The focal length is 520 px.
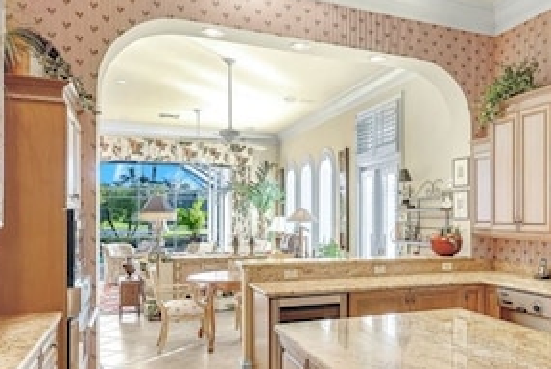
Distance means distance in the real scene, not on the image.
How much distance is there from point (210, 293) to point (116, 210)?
22.2 feet

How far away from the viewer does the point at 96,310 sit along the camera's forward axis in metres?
4.28

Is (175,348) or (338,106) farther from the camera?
(338,106)

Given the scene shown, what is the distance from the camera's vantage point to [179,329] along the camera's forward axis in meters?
6.78

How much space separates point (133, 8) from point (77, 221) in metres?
1.58

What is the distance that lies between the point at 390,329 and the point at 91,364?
2662 millimetres

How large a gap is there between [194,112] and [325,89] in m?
2.95

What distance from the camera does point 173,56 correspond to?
6695 mm

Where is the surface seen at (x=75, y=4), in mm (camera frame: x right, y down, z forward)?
(-1316, -1219, 4023)

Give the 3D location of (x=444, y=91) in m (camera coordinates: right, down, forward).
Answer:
(1.75, -0.95, 5.19)

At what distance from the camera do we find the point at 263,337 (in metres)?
3.95

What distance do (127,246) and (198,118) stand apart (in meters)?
2.68

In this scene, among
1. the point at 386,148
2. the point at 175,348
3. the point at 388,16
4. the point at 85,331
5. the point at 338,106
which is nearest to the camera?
the point at 85,331

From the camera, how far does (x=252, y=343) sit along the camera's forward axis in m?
4.27

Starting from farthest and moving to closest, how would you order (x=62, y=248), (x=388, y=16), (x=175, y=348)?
(x=175, y=348)
(x=388, y=16)
(x=62, y=248)

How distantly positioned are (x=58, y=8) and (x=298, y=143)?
709 cm

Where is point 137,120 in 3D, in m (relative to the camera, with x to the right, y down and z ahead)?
(-2.53, -1.20, 10.88)

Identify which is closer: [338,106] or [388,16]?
[388,16]

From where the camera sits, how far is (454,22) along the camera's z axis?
4905 millimetres

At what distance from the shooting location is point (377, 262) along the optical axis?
183 inches

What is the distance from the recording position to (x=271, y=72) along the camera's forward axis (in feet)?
23.2

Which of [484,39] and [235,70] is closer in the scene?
[484,39]

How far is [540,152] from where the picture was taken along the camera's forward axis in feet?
12.8
